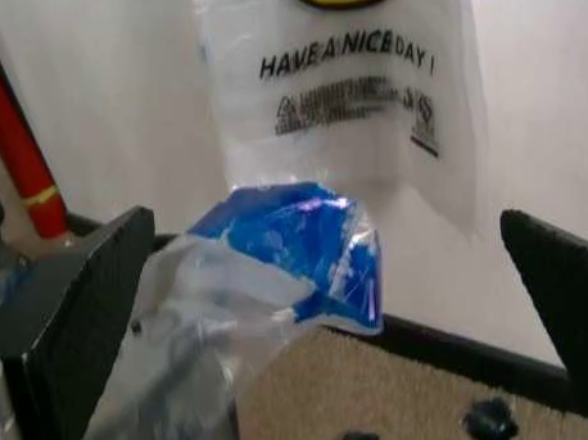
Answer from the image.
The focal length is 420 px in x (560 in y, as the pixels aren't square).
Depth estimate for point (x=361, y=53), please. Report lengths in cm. 41.2 cm.
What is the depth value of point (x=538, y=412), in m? 0.507 m.
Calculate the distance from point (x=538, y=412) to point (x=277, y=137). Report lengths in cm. 39.6 cm.
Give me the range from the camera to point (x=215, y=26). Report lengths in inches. 15.8 in.
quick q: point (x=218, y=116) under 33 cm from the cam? Nope.
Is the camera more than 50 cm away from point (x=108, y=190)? Yep.
